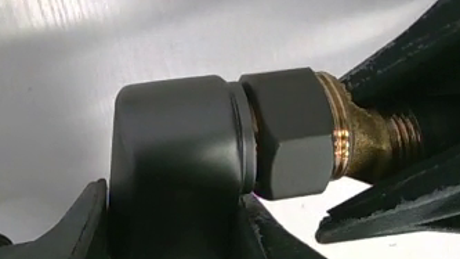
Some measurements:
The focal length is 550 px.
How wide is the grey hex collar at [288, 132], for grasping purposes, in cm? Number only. 1.6
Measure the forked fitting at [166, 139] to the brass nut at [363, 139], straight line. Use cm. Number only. 4.3
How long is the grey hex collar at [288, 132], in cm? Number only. 2.7
